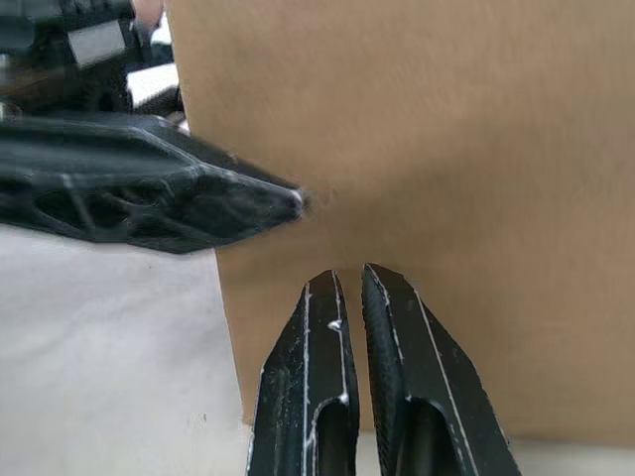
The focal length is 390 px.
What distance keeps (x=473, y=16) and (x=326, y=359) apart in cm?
7.3

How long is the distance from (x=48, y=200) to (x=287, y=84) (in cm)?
5.8

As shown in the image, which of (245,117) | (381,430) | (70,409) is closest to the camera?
(381,430)

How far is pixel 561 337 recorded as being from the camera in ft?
0.33

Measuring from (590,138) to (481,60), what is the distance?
0.097 feet

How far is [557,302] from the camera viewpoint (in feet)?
0.31

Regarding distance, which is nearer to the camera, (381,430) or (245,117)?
(381,430)

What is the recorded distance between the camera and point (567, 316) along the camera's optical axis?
0.10m

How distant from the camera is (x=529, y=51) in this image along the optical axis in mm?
79

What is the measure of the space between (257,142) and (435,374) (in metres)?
0.06

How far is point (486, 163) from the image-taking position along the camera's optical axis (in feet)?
0.29

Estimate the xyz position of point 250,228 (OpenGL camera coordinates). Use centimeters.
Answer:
(-1.4, 0.2, -8.9)

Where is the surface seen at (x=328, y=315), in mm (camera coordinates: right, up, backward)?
(3, -14, -72)

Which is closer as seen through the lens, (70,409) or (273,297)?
(273,297)

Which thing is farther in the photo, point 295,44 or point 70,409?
point 70,409

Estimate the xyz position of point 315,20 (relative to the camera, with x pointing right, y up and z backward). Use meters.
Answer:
(0.001, 0.046, -0.082)

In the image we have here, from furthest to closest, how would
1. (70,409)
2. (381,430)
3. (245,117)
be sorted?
(70,409)
(245,117)
(381,430)

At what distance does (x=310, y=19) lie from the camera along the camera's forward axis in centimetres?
8.2

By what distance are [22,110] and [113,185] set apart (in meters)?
0.03

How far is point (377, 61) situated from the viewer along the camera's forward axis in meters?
0.08

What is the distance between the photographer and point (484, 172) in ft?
0.29

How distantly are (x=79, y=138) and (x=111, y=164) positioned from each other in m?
0.01

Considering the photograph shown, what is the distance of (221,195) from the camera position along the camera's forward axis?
8.4 cm
